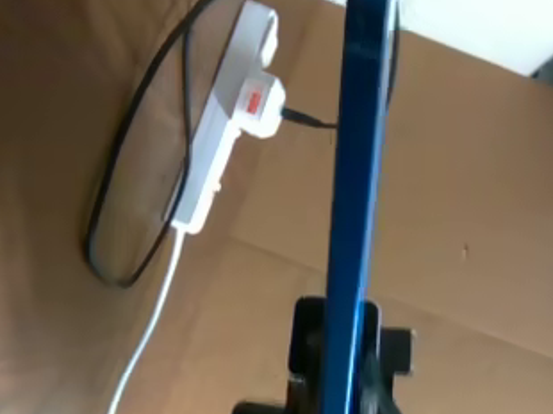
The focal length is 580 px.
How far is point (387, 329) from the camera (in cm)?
27.0
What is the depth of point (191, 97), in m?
0.450
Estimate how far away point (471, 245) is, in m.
0.930
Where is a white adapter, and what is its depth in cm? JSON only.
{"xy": [247, 97], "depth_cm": 49.1}
